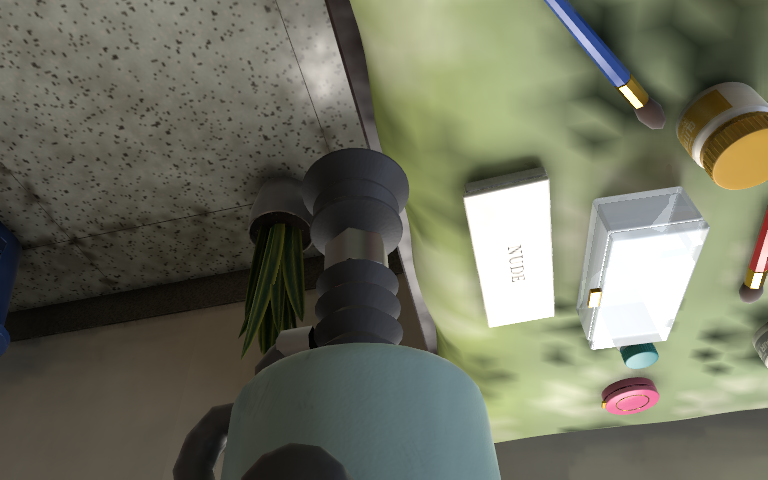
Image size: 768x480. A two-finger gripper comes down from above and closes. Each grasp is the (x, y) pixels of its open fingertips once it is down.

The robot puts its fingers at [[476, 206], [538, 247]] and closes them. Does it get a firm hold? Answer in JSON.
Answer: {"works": false, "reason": "too_narrow"}

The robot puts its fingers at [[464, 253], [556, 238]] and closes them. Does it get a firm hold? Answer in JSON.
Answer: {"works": true}

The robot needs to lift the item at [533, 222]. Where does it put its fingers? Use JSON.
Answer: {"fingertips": [[466, 261], [557, 243]]}

